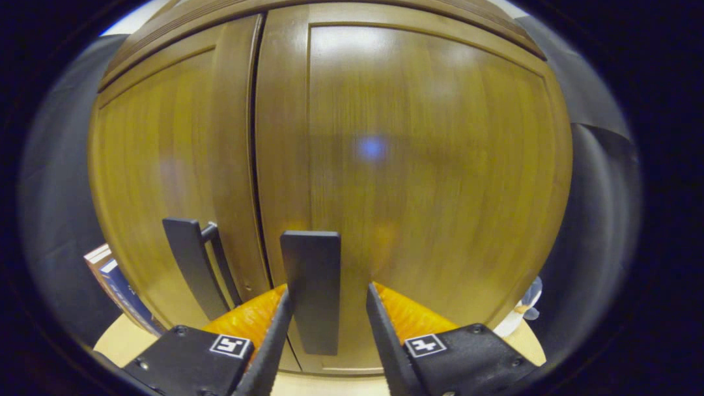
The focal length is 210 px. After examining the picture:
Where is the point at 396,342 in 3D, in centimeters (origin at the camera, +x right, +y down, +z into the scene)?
(2.1, 7.0, 6.7)

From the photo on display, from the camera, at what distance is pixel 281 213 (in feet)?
0.43

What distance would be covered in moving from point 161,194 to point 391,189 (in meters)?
0.18

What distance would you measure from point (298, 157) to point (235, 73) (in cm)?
8.4

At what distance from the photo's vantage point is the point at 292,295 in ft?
0.38

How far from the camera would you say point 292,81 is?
0.10 m

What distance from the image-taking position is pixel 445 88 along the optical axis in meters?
0.11

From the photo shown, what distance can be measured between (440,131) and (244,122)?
125 mm

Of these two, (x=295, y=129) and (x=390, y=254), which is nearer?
(x=295, y=129)

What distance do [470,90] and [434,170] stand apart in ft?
0.24

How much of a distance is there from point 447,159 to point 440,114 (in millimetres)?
34

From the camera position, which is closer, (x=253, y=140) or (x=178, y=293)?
(x=253, y=140)

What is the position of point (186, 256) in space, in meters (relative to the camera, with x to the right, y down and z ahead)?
(-0.106, 0.042, 0.097)

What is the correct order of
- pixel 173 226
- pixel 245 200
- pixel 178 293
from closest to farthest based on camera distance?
pixel 173 226, pixel 245 200, pixel 178 293

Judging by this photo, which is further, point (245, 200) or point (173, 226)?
point (245, 200)

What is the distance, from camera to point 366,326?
0.547ft

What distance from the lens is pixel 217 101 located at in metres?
0.10

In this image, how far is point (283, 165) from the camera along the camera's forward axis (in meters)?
0.12

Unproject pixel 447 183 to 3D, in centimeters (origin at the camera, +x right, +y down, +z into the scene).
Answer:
(6.4, -1.1, 12.7)

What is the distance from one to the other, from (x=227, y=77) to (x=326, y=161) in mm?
99

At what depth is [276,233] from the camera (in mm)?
135

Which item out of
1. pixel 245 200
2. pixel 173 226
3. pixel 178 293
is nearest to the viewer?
pixel 173 226

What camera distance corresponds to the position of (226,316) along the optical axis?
80 mm
